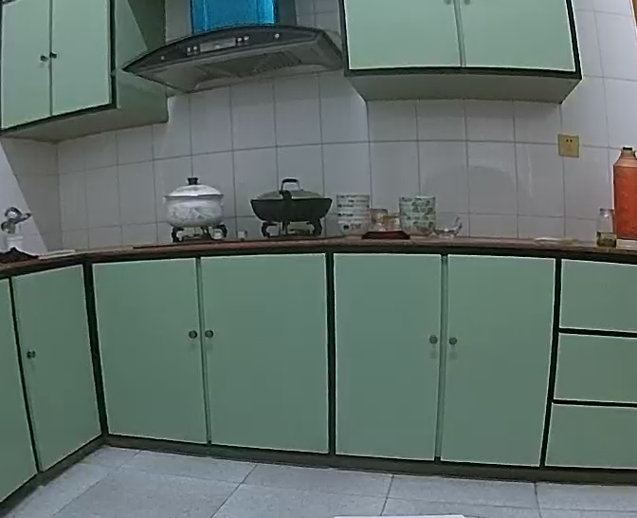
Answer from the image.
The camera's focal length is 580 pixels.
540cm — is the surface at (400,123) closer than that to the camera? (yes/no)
yes
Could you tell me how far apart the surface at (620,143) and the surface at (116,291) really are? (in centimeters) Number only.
205
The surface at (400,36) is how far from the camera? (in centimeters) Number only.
184
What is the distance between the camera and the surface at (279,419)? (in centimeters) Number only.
194
